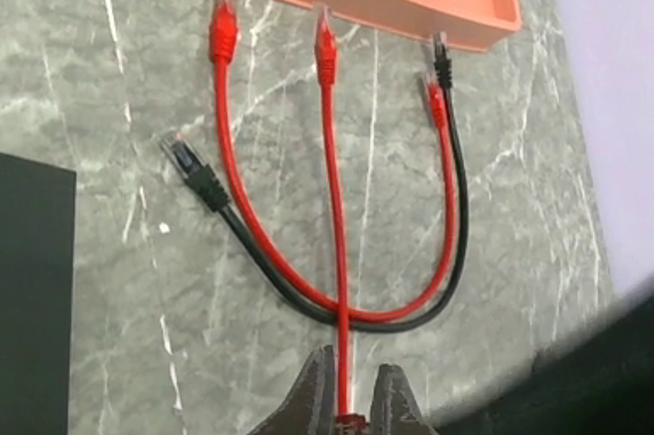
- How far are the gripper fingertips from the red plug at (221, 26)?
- roughly 281 mm
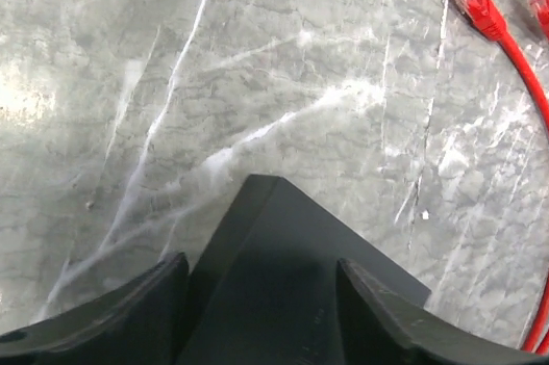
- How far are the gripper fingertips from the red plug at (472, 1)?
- roughly 178 mm
